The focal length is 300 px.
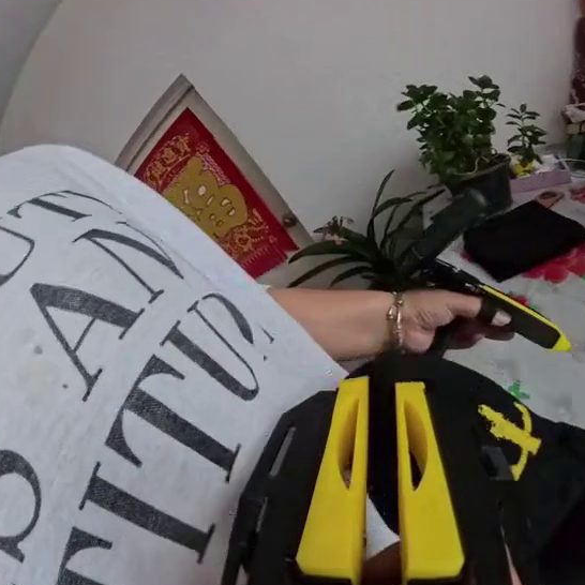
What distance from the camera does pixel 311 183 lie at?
1.388 m

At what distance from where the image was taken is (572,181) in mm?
678

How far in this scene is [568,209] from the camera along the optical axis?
1.931 ft

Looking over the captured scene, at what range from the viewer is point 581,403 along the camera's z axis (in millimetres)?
250

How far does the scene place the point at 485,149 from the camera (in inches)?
27.23

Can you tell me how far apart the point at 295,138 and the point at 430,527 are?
1.448 m

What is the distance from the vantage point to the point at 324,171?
1.343 metres

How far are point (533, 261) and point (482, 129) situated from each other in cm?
43.1

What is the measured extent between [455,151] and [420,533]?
87.1cm

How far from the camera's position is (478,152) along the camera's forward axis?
692 mm

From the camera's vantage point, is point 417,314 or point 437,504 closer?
point 437,504

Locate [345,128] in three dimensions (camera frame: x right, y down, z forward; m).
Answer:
(0.181, -0.703, 1.212)

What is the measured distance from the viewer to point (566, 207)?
60.2 cm

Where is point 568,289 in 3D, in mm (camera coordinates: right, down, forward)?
(494, -45, 408)

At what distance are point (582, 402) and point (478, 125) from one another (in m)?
0.750

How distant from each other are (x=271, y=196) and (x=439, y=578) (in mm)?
1636

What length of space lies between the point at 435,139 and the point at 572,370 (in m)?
0.664

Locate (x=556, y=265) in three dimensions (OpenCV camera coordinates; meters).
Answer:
(0.524, -0.099, 0.471)

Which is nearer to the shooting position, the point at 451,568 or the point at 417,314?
the point at 451,568

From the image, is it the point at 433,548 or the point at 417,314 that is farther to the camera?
the point at 417,314

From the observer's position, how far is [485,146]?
0.694 meters
